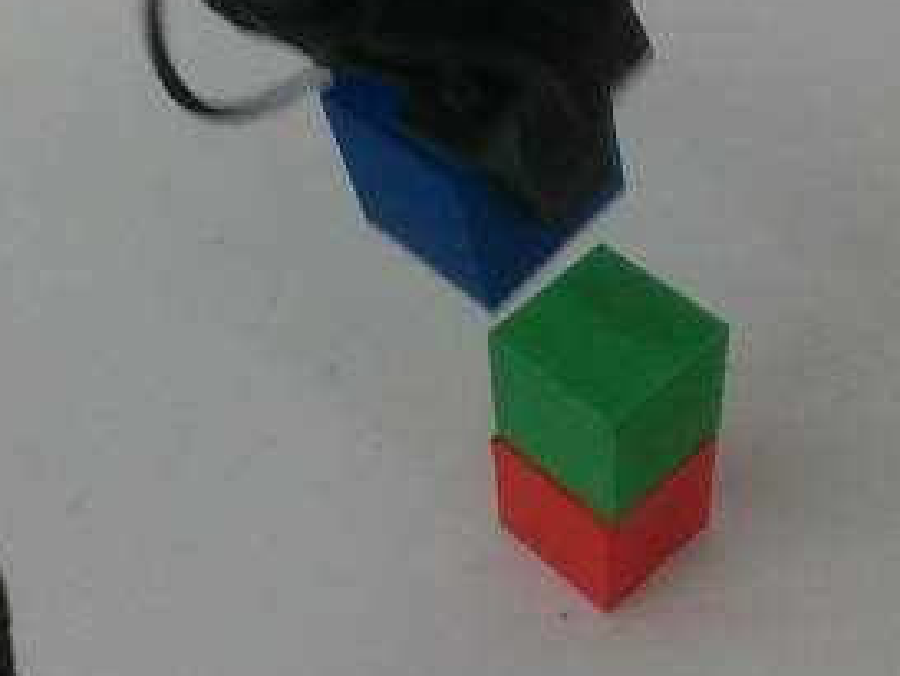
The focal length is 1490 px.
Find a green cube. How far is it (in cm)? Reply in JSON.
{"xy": [604, 351], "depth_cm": 42.7}
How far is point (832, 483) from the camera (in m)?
0.508
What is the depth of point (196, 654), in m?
0.489
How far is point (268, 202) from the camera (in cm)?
61.9
